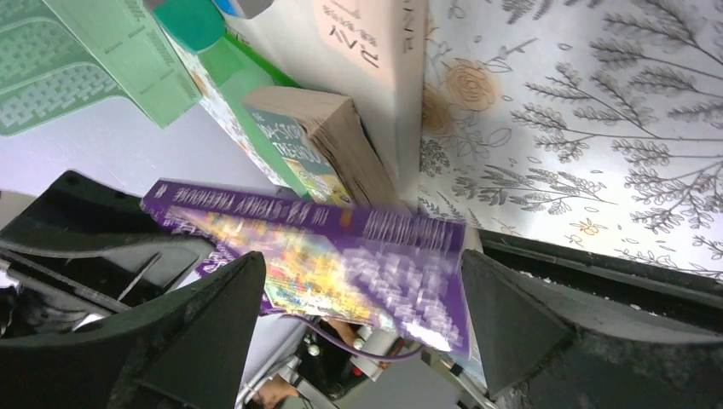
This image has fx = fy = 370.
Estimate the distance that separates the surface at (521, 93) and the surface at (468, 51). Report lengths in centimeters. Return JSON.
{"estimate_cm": 2.9}
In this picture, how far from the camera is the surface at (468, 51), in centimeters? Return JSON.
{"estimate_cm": 16.1}
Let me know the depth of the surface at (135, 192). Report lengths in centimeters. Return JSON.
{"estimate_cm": 75.5}
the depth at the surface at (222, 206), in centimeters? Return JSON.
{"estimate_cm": 20.9}
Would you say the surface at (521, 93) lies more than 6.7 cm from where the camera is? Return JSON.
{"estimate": true}
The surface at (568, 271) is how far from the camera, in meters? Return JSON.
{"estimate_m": 0.236}
